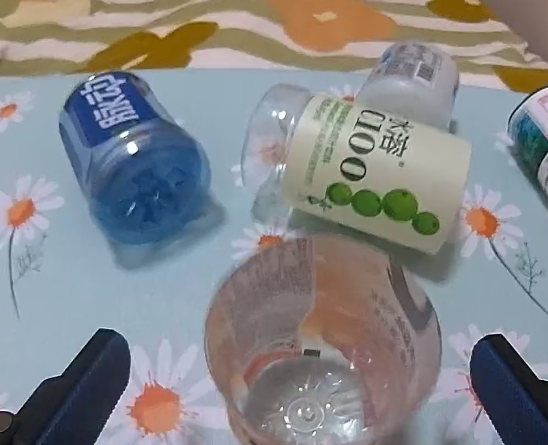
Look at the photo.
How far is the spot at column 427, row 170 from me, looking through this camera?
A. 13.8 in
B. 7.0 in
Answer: B.
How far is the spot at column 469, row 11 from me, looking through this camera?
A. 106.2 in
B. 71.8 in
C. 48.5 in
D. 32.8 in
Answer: D.
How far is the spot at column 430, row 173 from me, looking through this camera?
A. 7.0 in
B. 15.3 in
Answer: A.
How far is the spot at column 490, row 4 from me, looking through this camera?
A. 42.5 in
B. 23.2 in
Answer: A.
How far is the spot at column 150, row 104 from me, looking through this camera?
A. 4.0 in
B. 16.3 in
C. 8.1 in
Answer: C.
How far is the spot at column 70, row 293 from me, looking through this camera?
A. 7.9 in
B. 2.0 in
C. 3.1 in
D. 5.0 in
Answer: A.
